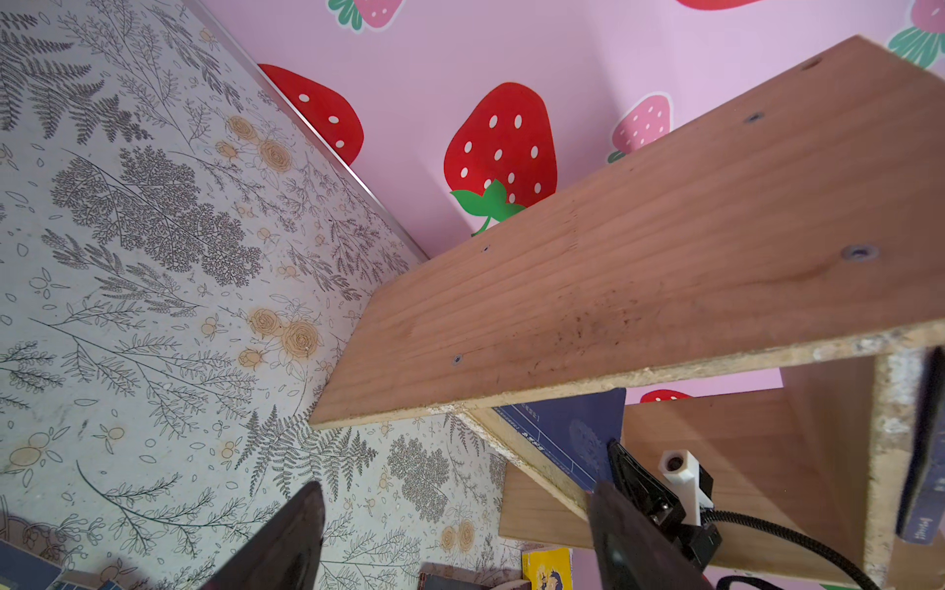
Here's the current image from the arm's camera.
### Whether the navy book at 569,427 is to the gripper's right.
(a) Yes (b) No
(a) Yes

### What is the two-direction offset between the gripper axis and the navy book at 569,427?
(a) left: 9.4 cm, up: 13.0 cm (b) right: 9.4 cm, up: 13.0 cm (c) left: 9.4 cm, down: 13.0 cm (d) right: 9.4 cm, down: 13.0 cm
(d) right: 9.4 cm, down: 13.0 cm

